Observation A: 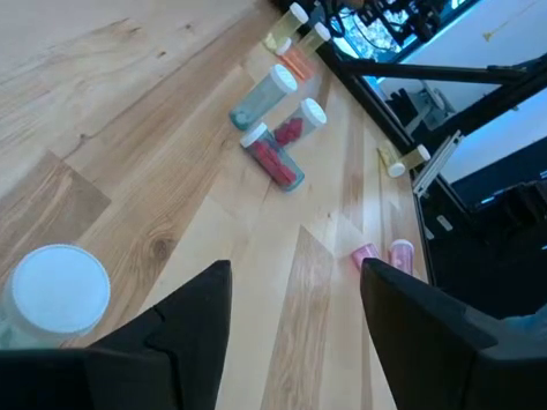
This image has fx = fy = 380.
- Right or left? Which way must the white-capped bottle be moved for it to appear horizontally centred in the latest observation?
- right
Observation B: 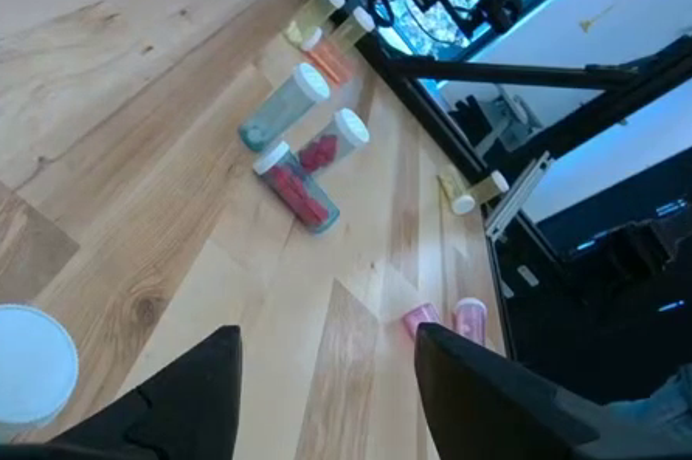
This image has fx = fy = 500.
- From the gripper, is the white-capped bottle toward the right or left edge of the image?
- left
